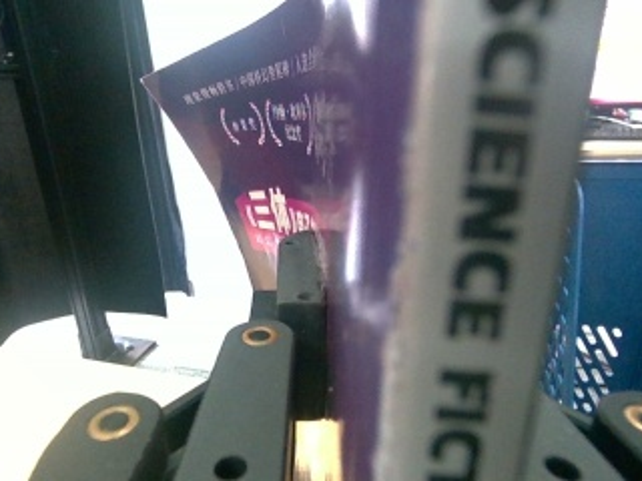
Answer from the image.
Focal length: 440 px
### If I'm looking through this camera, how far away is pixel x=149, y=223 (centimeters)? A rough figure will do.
approximately 148 centimeters

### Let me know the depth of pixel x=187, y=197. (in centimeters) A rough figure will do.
approximately 190 centimeters

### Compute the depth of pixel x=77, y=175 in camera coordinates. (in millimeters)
approximately 1417 millimeters

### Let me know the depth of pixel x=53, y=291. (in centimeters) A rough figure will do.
approximately 151 centimeters

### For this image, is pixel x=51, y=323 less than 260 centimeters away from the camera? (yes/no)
yes

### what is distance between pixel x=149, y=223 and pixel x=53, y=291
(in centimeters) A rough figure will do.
approximately 45 centimeters

